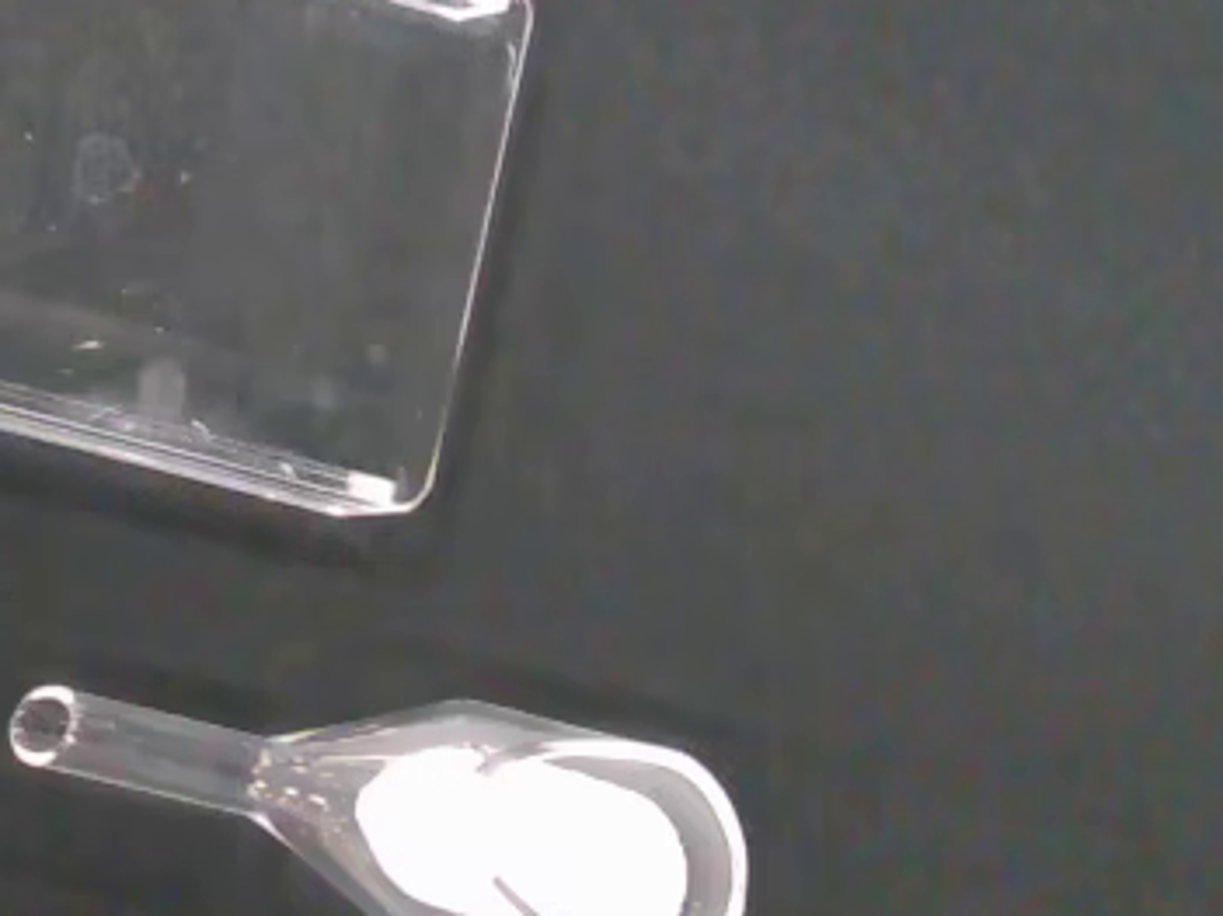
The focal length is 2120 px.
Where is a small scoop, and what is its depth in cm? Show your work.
Position in the image: (493, 837)
Opposite edges: (12, 720), (747, 899)
Apparent span = √((747 − 12)² + (899 − 720)²) = 756 px
Real span ≈ 10.9 cm
Distance = focal length × real span / apparent span = 2120 × 10.9 / 756 = 30.6 cm
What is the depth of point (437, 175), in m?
0.350
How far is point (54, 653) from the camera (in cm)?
31.4
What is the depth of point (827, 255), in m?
0.359
